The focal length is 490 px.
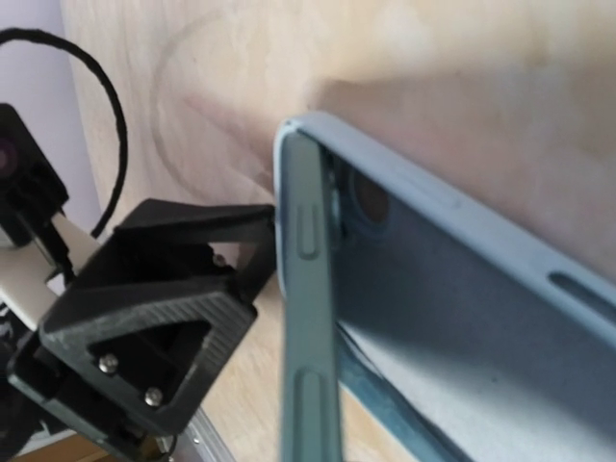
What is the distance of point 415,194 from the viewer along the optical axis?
9.2 centimetres

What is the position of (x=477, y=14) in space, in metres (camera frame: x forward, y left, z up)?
(0.084, -0.033, 0.040)

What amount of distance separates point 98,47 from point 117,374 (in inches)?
12.42

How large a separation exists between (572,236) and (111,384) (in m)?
0.153

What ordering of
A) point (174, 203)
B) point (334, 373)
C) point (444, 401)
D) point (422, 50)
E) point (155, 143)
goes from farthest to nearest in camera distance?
point (155, 143) → point (174, 203) → point (444, 401) → point (422, 50) → point (334, 373)

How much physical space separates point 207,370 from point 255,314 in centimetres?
3.1

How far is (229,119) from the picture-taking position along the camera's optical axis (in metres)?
0.193

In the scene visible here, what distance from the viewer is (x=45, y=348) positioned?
17.3 centimetres

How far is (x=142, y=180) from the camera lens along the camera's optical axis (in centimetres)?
36.3

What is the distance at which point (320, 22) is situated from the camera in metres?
0.125

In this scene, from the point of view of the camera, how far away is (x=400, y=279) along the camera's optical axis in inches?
4.85

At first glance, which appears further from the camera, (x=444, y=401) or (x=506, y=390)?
(x=444, y=401)

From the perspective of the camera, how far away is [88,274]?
0.182m

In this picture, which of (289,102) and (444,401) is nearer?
(444,401)

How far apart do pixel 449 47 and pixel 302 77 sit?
0.186 ft

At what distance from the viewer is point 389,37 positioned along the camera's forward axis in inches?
4.17

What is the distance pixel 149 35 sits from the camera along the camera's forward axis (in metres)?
0.253

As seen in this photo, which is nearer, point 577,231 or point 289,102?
point 577,231

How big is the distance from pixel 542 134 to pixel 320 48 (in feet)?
0.226

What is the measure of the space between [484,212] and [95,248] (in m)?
0.178

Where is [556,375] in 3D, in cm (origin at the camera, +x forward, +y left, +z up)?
(8.7, -5.0, -2.8)

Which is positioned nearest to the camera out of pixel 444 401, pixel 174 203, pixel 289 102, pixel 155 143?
pixel 444 401

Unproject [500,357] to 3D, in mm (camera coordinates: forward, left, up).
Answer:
(100, -42, -27)
